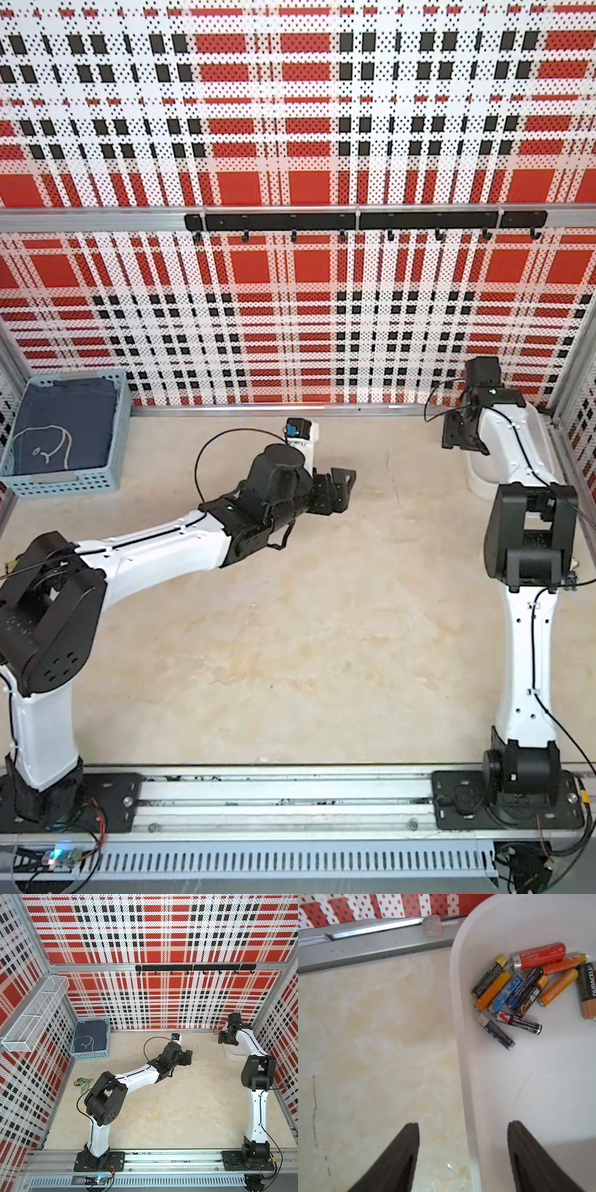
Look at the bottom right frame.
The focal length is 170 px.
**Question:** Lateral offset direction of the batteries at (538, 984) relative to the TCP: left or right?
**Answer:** Right, as far as I can tell.

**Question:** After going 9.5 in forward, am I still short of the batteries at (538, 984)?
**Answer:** no

